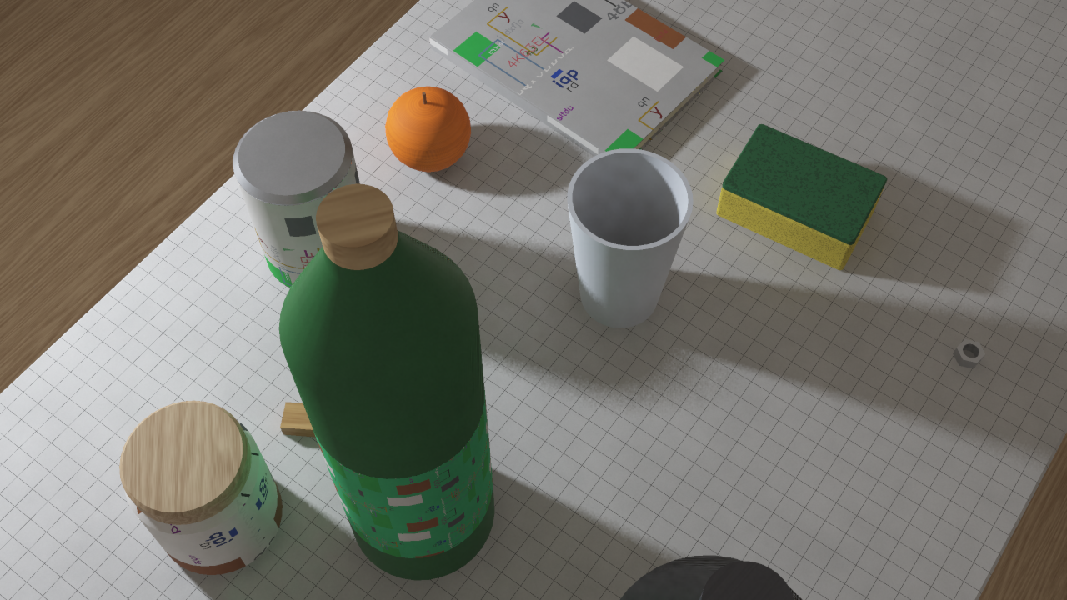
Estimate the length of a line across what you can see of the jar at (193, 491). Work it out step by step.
Real span ~ 7.3 cm
Endpoints: (139, 519), (263, 457)
Span in the image = sqrt((263 - 139)**2 + (519 - 457)**2) = 139 px
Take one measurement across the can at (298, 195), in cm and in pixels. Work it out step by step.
Real span ~ 7.1 cm
Endpoints: (249, 213), (356, 174)
Span in the image = sqrt((356 - 249)**2 + (213 - 174)**2) = 114 px
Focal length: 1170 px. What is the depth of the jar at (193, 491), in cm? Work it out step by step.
Distance from the camera = focal length * real span / span in the image = 1170 * 7.3 / 139 = 61.4 cm
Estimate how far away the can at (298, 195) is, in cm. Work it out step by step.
Distance from the camera = focal length * real span / span in the image = 1170 * 7.1 / 114 = 72.9 cm
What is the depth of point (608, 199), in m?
0.751
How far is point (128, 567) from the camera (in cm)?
69.7
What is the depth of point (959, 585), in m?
0.690
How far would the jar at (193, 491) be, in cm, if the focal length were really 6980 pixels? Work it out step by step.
Distance from the camera = focal length * real span / span in the image = 6980 * 7.3 / 139 = 366.6 cm
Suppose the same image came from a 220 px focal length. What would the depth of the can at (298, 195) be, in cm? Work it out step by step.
Distance from the camera = focal length * real span / span in the image = 220 * 7.1 / 114 = 13.7 cm
